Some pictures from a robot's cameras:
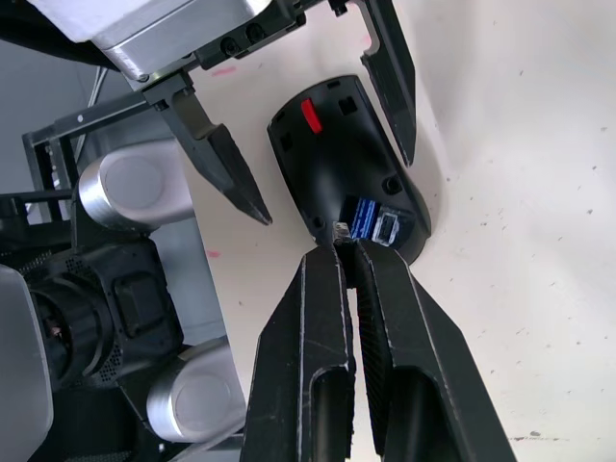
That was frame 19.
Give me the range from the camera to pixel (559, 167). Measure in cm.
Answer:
Roughly 17.5 cm from the viewpoint.
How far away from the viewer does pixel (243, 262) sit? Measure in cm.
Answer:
About 22.8 cm from the camera.
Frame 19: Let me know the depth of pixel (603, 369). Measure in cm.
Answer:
Around 17.7 cm.
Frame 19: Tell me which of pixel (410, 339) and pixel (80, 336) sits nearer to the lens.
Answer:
The closer one is pixel (410, 339).
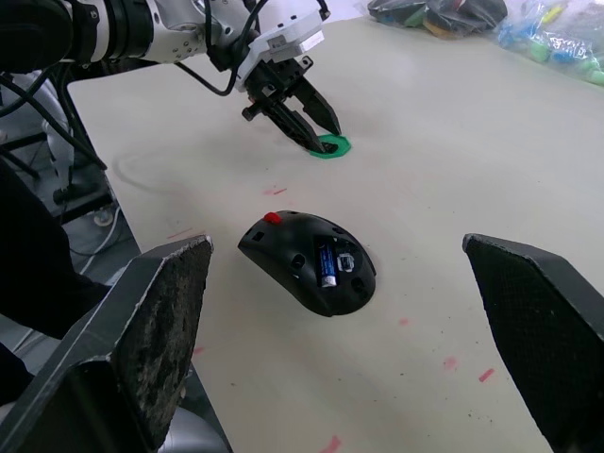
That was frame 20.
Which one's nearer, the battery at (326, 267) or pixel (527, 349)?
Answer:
Closer: pixel (527, 349)
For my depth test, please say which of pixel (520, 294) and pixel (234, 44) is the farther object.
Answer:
I'd go with pixel (234, 44).
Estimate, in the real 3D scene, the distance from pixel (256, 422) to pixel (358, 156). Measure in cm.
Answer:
Around 27.7 cm.
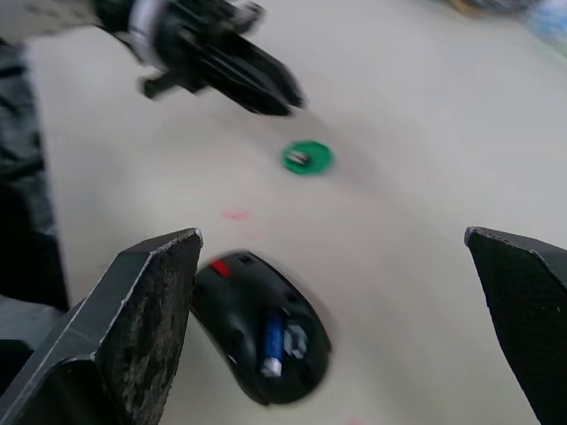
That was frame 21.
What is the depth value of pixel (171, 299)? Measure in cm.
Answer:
Its depth is about 8.0 cm.
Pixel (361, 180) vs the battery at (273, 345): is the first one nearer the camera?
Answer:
No
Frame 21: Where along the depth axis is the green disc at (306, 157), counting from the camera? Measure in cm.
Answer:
Looks like 35.1 cm.
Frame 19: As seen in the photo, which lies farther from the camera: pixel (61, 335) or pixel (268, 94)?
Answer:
Pixel (61, 335) is deeper.
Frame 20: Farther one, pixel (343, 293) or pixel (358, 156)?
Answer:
Pixel (358, 156).
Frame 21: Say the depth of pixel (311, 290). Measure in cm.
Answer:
Maybe 26.5 cm.
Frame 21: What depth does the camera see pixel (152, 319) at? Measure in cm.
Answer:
It's roughly 7.0 cm from the lens.
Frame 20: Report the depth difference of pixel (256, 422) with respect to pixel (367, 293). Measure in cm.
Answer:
My estimate is -5.1 cm.
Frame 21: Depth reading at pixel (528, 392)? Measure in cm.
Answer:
Maybe 7.4 cm.
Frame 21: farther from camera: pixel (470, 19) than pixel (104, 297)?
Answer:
Yes
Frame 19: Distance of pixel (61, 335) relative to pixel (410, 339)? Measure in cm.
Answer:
31.4 cm or so.
